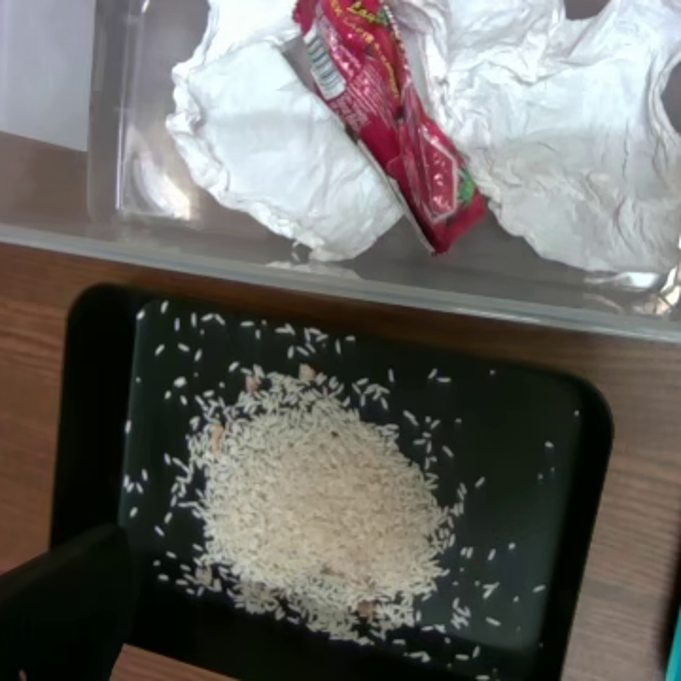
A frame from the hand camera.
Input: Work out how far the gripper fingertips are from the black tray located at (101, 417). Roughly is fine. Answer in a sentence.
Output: Right now, the black tray is 301 mm from the gripper tips.
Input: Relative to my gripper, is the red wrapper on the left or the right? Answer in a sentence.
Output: Measured against the claw, the red wrapper lies left.
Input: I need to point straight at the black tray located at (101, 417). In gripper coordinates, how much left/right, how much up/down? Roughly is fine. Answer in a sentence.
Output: The sideways and vertical offset from the gripper's axis to the black tray located at (101, 417) is 182 mm left and 113 mm down.
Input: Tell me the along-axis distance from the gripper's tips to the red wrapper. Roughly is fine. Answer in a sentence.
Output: The axial distance from the jaws to the red wrapper is 209 mm.
